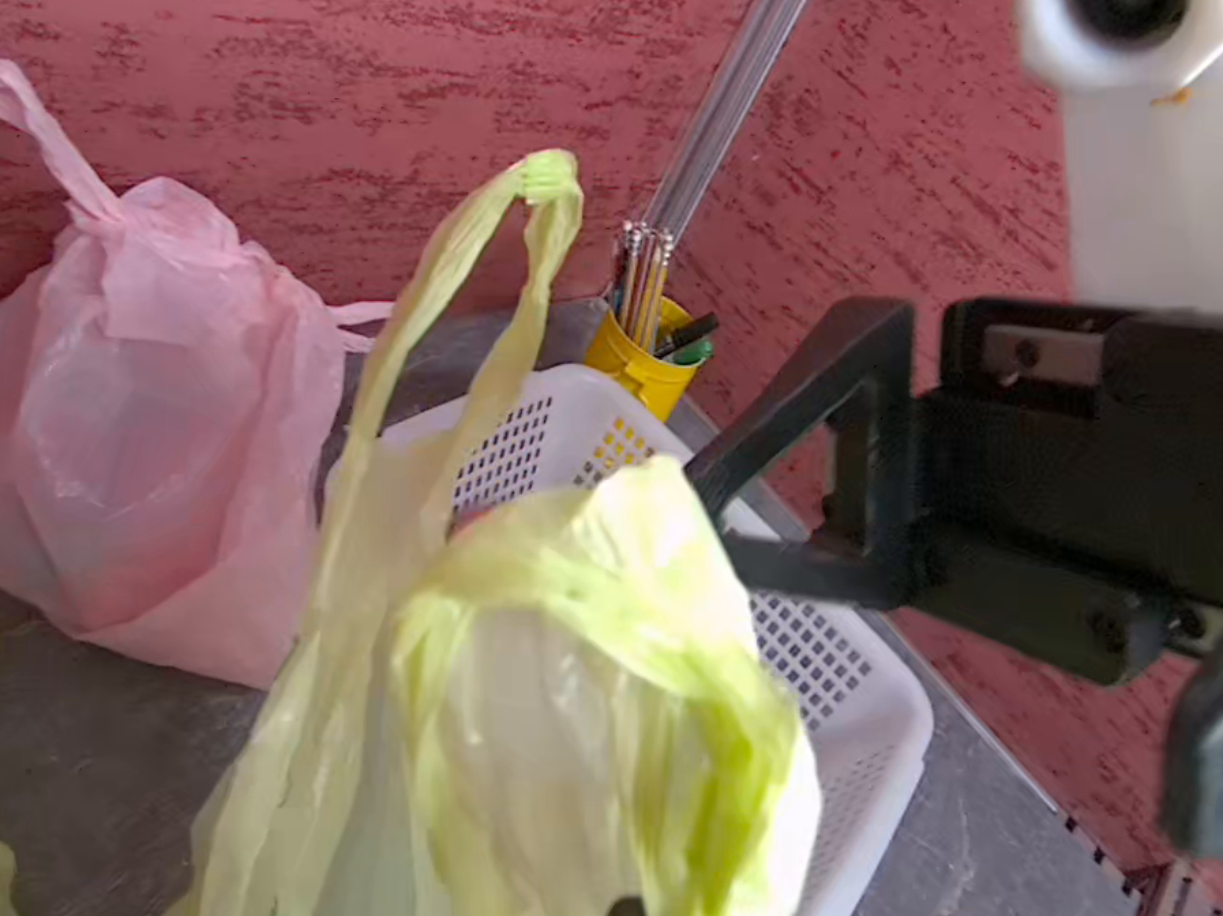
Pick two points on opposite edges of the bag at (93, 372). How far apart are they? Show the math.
Real size ≈ 20.7 cm
Edges: (29, 601), (148, 180)
Apparent size = √((148 − 29)² + (601 − 180)²) = 437 px
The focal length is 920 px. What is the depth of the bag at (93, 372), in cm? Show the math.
Depth = focal length × real size ÷ apparent size = 920 × 20.7 ÷ 437 = 43.6 cm
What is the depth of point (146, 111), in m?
0.530
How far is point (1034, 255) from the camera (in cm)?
77.4
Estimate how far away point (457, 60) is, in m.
0.661
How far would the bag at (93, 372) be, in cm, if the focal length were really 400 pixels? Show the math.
Depth = focal length × real size ÷ apparent size = 400 × 20.7 ÷ 437 = 18.9 cm
